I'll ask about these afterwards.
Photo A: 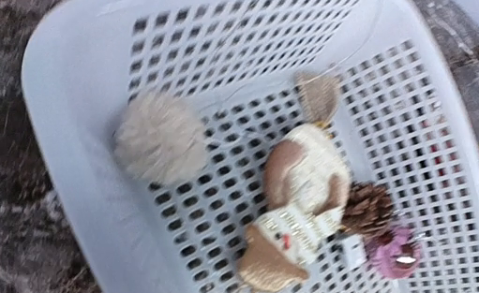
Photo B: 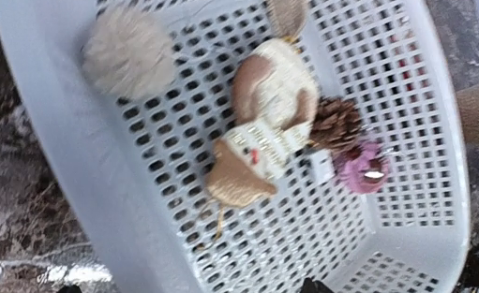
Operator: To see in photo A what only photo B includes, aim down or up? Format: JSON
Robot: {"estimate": "down"}
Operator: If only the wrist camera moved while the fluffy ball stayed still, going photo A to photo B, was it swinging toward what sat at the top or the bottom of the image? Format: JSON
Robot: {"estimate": "the bottom"}
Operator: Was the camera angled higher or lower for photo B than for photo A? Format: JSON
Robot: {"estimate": "lower"}
